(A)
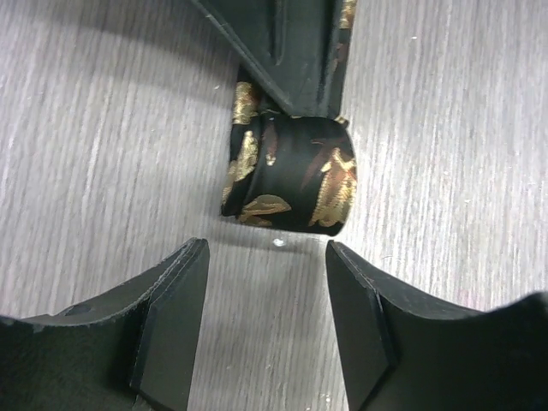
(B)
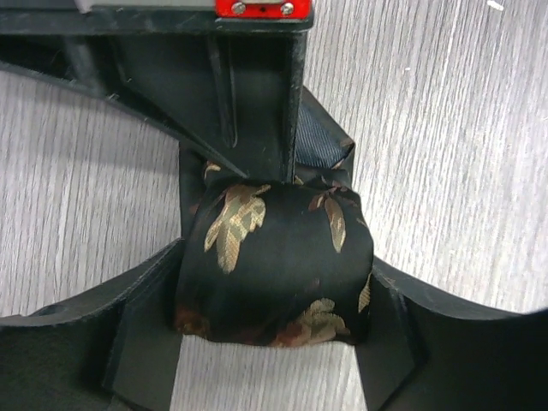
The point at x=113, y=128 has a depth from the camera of 15.4 cm.
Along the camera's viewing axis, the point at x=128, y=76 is 10.6 cm out.
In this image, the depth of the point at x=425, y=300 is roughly 8.0 cm.
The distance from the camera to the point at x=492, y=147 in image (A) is 18.2 cm.
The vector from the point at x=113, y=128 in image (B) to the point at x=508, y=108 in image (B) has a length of 19.3 cm.
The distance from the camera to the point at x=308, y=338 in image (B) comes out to 10.4 cm.
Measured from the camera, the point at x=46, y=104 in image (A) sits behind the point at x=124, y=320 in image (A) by 9.0 cm.
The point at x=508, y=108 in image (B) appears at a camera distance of 16.8 cm.
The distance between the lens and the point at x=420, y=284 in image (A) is 16.9 cm.
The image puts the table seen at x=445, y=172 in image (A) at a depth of 17.7 cm.
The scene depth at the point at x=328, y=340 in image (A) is 16.0 cm.
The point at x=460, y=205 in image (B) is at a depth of 16.9 cm.
